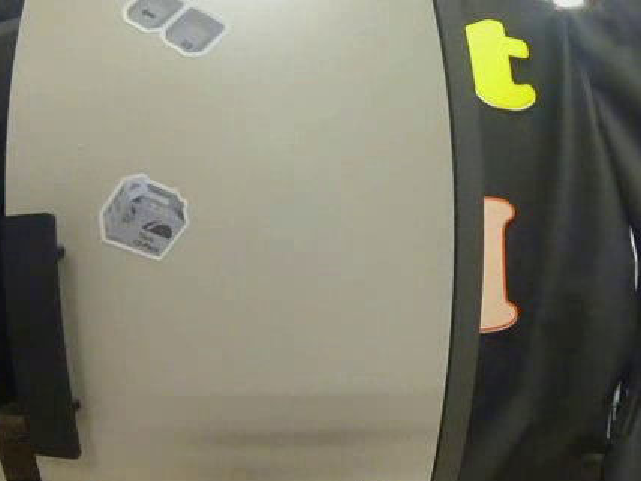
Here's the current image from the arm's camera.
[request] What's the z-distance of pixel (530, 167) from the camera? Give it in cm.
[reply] 90.7
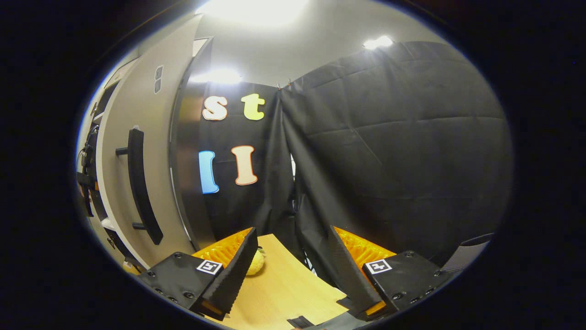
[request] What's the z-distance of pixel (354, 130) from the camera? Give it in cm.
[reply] 64.4
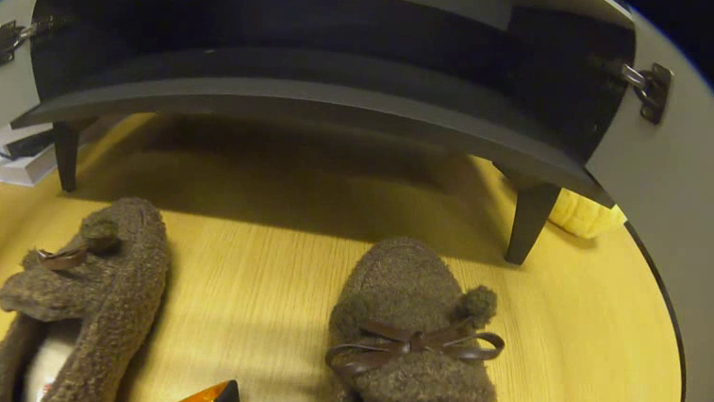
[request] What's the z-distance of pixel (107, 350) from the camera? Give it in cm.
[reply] 8.4
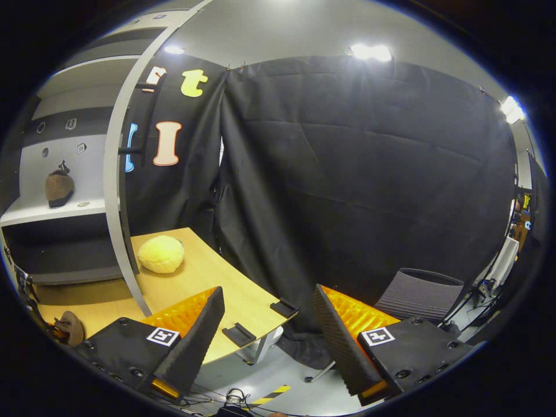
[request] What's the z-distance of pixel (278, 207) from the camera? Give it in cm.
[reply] 96.0
